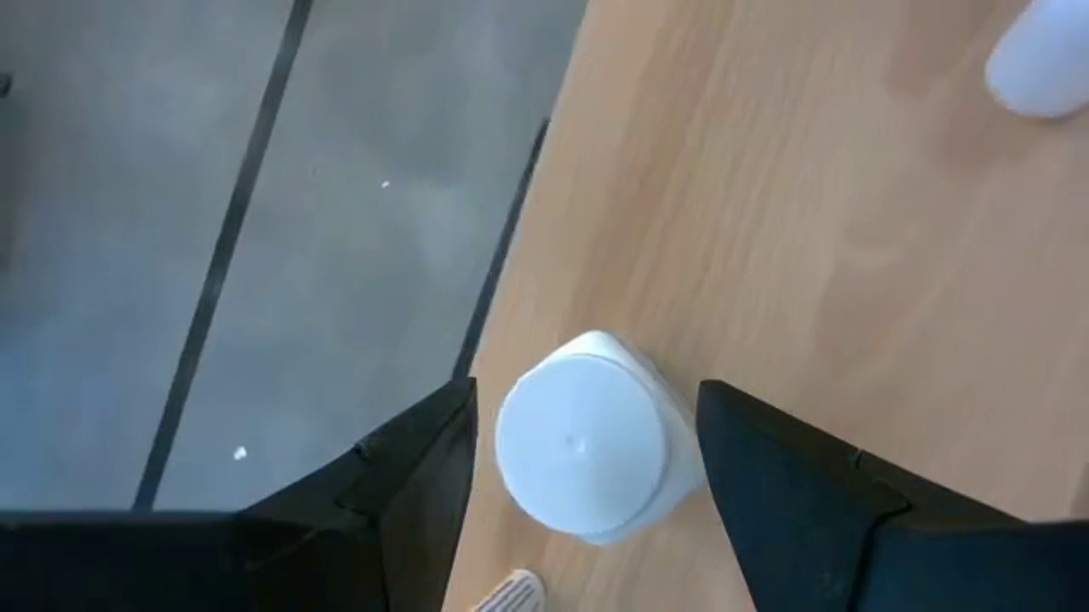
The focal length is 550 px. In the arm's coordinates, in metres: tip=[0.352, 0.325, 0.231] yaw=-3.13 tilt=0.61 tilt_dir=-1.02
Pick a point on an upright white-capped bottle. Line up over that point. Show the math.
Upright white-capped bottle: at (579, 446)
Going straight down, the gripper lands at: (612, 406)
Error right in the picture ≈ -0.008 m
Error up in the picture ≈ -0.009 m
Picture right, in the arm's axes = (cos(yaw), sin(yaw)) = (cos(-3.13), sin(-3.13)) = (-1.000, -0.012)
Picture up, in the arm's axes = (-sin(yaw), cos(yaw)) = (0.012, -1.000)
Move = error right × picture right + error up × picture up = -0.008 × (-1.000, -0.012) + (-0.009) × (0.012, -1.000) = (0.008, 0.009) m
Goal = tip + move = (0.352, 0.325) + (0.008, 0.009) = (0.360, 0.334) m
Distance to move = √(0.008² + 0.009²) = 0.012 m
Lined up to begin with (within 0.02 m)? 0.012 < 0.02, so yes
